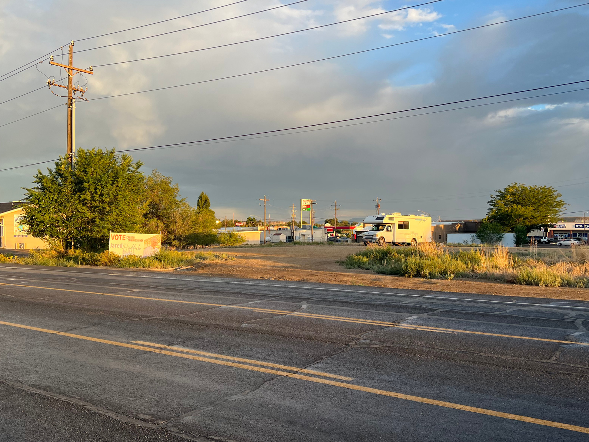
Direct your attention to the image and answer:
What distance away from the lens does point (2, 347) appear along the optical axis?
7.36 metres

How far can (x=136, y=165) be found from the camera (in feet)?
99.3

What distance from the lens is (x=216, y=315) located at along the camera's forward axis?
9.72 metres

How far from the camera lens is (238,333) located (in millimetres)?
8007

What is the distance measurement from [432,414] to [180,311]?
6.92m

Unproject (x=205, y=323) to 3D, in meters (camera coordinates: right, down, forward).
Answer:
(-1.63, 1.90, 8.85)

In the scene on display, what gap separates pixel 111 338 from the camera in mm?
7804

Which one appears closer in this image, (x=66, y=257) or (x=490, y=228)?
(x=66, y=257)

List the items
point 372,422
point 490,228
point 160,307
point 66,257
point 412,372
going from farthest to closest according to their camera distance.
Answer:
point 490,228 > point 66,257 > point 160,307 > point 412,372 > point 372,422

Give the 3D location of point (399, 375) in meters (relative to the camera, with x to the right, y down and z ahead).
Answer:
(1.27, 1.85, 5.68)

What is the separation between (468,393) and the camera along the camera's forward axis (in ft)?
16.5

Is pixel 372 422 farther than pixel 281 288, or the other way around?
pixel 281 288

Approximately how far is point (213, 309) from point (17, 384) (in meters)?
5.09

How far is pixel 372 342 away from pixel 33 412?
456 cm

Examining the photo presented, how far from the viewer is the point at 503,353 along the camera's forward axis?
6.59m

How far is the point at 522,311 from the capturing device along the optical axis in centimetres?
1041

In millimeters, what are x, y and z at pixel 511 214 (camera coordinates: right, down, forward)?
(30443, -855, 66203)

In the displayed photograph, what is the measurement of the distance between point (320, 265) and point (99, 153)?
15465 millimetres

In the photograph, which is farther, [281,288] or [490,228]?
[490,228]

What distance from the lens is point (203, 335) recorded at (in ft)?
25.8

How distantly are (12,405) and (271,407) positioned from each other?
106 inches

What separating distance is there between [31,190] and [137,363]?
26.2 metres

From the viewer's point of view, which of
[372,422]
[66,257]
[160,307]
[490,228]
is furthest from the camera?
[490,228]
